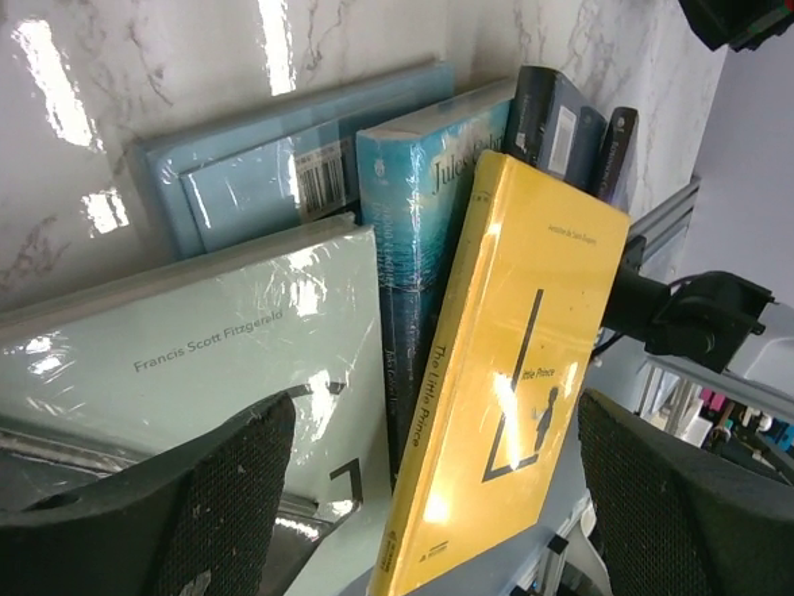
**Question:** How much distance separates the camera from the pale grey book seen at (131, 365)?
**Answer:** Looks like 16.4 cm.

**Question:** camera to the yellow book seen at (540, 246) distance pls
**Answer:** About 25.5 cm.

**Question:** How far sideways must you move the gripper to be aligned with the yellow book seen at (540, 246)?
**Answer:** Estimate: 5.1 cm to the right.

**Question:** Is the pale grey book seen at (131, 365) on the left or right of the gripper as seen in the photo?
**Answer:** It's left for the pale grey book seen at (131, 365).

